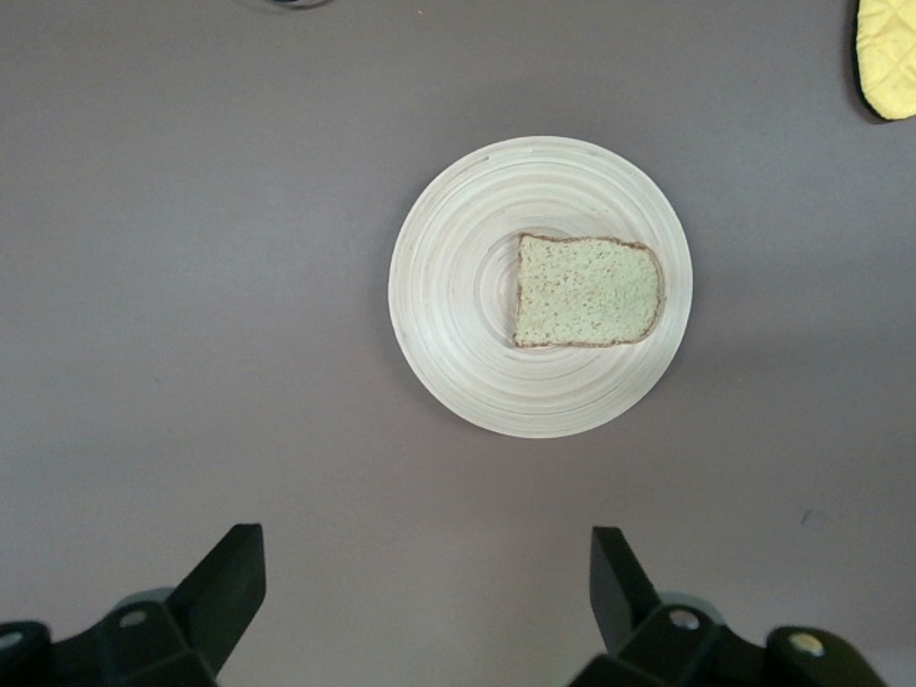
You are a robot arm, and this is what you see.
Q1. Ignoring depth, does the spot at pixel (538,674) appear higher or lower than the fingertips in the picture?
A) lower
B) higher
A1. A

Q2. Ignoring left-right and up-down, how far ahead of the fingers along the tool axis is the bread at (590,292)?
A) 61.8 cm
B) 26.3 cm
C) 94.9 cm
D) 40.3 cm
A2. D

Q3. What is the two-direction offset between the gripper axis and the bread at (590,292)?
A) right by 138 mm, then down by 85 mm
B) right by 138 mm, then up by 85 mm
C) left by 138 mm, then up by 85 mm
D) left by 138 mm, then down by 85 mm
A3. B

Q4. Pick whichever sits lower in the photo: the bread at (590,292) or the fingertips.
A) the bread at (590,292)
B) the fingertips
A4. B

